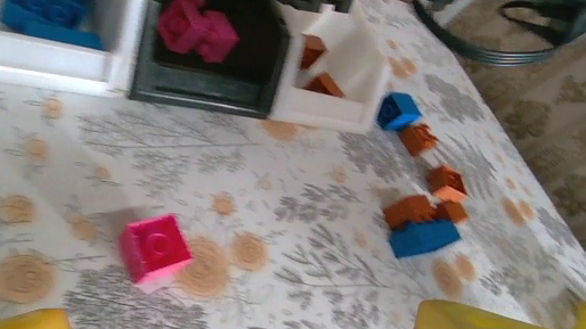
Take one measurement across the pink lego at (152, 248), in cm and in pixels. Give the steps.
True size ≈ 3.8 cm
Edges: (123, 261), (183, 236)
Size in pixels = sqrt((183 - 123)^2 + (261 - 236)^2) = 65 px
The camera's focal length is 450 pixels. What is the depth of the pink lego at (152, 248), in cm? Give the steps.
Depth = focal length * true size / size in pixels = 450 * 3.8 / 65 = 26.3 cm
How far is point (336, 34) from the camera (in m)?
0.458
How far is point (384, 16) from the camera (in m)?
0.687
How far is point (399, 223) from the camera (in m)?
0.406
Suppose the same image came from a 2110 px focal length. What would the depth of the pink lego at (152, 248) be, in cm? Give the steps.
Depth = focal length * true size / size in pixels = 2110 * 3.8 / 65 = 123.4 cm
